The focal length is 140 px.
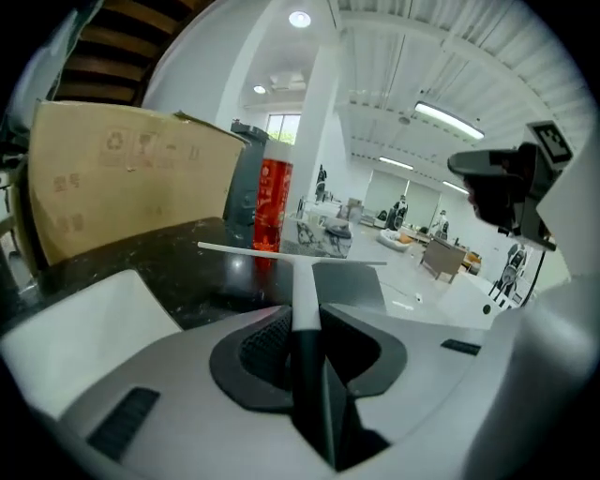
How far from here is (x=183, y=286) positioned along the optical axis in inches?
6.33

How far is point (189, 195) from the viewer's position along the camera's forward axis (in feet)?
1.028

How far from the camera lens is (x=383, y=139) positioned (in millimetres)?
3264

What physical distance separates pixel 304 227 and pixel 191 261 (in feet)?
2.041

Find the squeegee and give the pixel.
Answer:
(298, 266)

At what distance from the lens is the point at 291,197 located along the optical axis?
53.16 inches

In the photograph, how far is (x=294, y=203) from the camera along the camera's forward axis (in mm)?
1353

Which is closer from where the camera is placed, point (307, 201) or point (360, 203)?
point (307, 201)

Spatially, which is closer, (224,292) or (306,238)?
(224,292)

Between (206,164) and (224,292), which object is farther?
(206,164)

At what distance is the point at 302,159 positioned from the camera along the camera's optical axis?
1218 millimetres

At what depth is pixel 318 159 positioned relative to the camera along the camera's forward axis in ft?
4.042

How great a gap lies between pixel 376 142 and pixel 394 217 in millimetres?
2812

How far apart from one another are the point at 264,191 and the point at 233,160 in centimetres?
26.9

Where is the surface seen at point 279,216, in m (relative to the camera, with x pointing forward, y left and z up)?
(0.266, 0.042, 0.042)

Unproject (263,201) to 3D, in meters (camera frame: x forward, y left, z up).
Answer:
(0.249, 0.069, 0.068)

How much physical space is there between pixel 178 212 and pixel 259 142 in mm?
846

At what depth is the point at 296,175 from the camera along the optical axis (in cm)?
127.4
